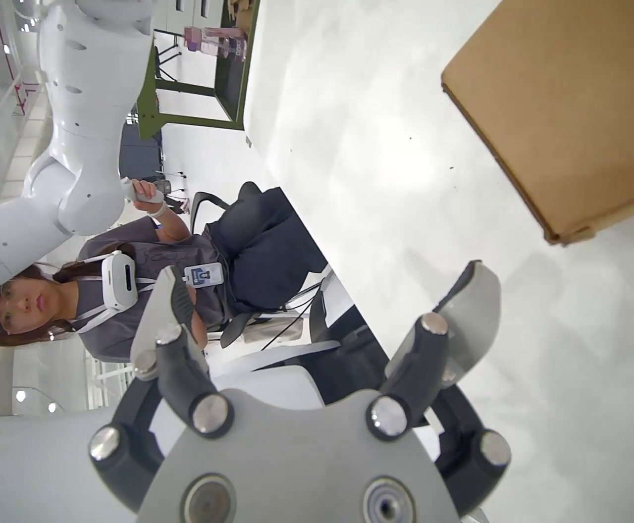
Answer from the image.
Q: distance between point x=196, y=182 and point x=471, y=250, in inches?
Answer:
143.5 inches
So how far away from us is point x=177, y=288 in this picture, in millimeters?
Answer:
100 millimeters
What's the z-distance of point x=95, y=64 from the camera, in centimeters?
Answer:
23.9 centimeters
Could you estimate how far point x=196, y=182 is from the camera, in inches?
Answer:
128.3 inches
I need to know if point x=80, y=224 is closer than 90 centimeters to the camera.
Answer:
Yes
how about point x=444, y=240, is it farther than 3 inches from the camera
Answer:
Yes
